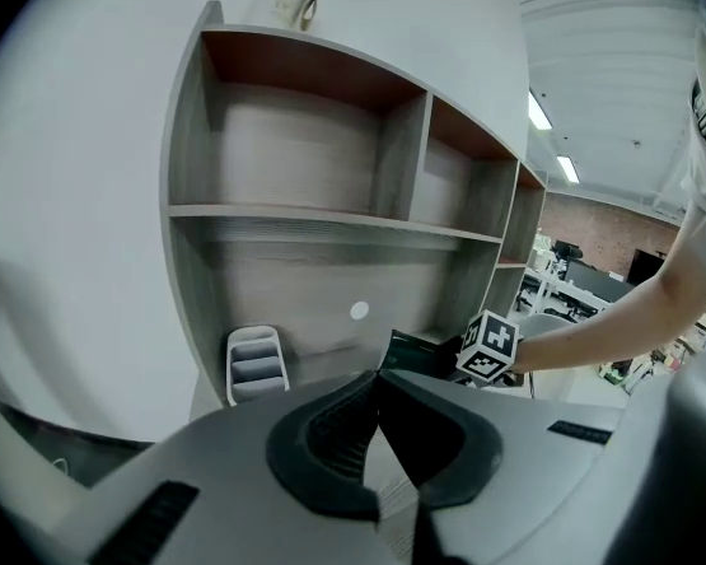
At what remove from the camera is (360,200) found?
361 mm

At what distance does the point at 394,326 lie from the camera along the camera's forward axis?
53.9 centimetres

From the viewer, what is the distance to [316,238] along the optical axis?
34.7 cm

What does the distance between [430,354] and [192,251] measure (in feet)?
1.450

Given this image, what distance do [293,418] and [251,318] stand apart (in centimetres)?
35.0

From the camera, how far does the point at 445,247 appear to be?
1.611 feet

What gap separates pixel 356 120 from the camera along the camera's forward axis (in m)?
0.295

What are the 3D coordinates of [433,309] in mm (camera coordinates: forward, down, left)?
(582, 89, -257)

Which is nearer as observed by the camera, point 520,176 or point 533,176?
point 533,176

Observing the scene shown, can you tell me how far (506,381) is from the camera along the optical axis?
0.257 meters

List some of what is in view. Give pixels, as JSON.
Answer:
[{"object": "brick wall", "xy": [598, 232]}]

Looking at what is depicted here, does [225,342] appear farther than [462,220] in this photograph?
No

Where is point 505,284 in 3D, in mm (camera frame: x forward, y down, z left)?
(591, 9, -567)

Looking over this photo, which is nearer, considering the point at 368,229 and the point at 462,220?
the point at 368,229

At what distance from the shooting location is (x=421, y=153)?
0.760 feet

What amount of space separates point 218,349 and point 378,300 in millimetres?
358

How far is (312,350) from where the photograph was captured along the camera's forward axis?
451 mm

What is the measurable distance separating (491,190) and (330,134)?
1.354 ft
